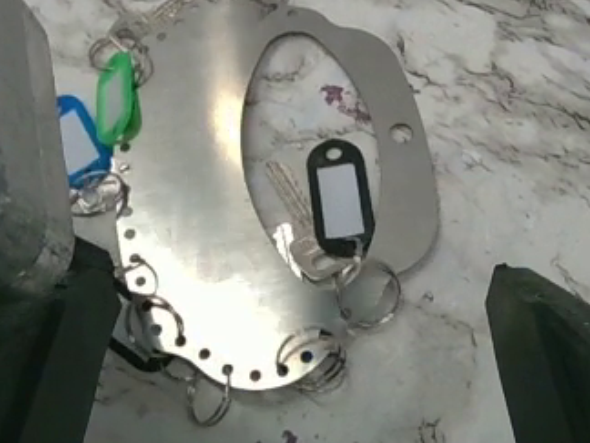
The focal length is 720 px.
distant one of the surface at column 335, row 119, the surface at column 587, row 392	The surface at column 335, row 119.
sensor-to-surface at column 263, row 383 distance	0.25 m.
nearest to cam (the surface at column 523, row 276|the surface at column 321, row 392)	The surface at column 523, row 276.
the surface at column 186, row 254 camera depth	0.27 m.
the surface at column 121, row 332 depth (from camera)	0.26 m.
